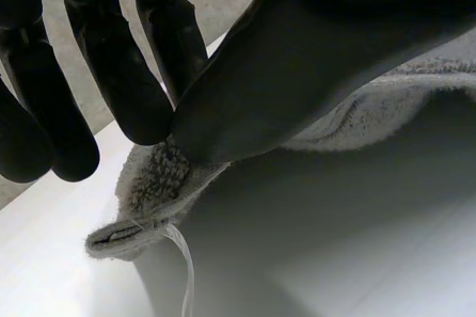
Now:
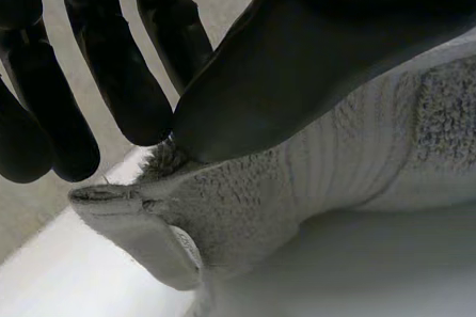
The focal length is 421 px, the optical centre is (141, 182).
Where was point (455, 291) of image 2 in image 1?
[388, 249]
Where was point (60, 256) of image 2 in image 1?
[22, 228]
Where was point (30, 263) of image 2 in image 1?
out of view
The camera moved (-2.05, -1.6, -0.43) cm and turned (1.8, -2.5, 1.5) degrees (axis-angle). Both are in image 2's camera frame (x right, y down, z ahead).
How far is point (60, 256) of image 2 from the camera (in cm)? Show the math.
In image 1: (22, 228)
Lens distortion: small
Corrected for the turn = (22, 228) rotated by (-1.8, 2.5, -1.5) degrees = (43, 244)
Disparity in x = 43 - 60 = -17 px
Pixels from centre = 43 - 141 = -98 px
Depth = (focal length · move right - pixels from centre · move ahead) / disparity = (421 · (-2.05) - (-98) · (-0.43)) / (-17) = (-863.05 - 42.14) / (-17) = -905.19 / (-17) = 53.2 cm
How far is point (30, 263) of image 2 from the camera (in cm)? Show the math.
In image 1: out of view, so can't triangulate
Estimated depth ≈ 57.3 cm
